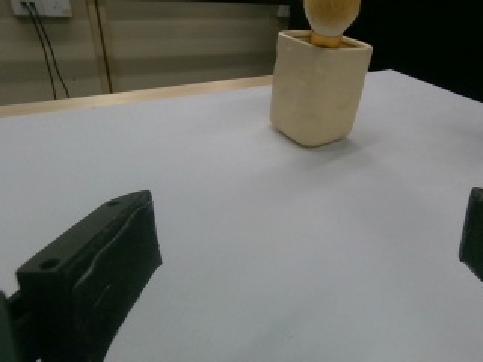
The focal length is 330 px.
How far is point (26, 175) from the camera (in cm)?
27.2
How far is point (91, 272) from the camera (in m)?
0.065
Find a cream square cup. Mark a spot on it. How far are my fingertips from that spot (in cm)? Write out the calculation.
Where the fingertips would meet: pixel (304, 203), depth ≈ 11.4 cm
Cream square cup: pixel (319, 73), depth ≈ 31.5 cm
Forward = object depth - fingertip depth = 31.5 - 11.4 = 20.1 cm
Right of the fingertips ≈ 3.1 cm
Down from the fingertips ≈ -11.2 cm
Distance = √(forward² + right² + down²) = √(20.1² + 3.1² + (-11.2)²) = 23.2 cm
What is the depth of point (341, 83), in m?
0.332
